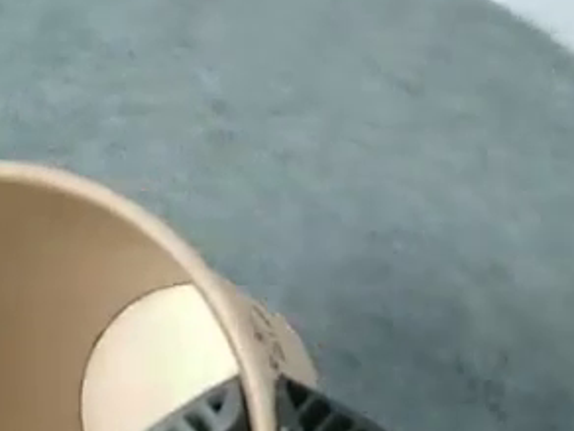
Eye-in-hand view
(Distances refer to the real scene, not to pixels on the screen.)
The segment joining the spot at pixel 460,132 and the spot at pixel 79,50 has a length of 16.7 cm.
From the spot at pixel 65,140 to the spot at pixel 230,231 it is 7.9 cm.
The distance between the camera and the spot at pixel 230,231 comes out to 37.0 cm.
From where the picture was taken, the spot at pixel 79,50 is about 39.3 cm away.
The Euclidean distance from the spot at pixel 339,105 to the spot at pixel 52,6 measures 12.9 cm.
